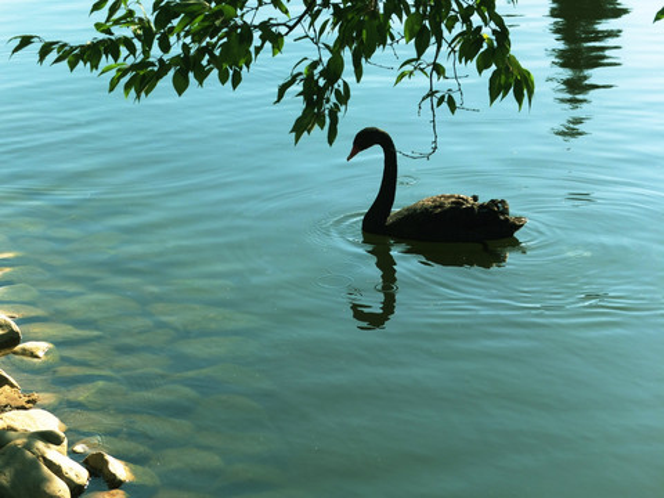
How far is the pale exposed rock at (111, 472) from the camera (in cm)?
623.8
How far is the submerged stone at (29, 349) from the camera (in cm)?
797.3
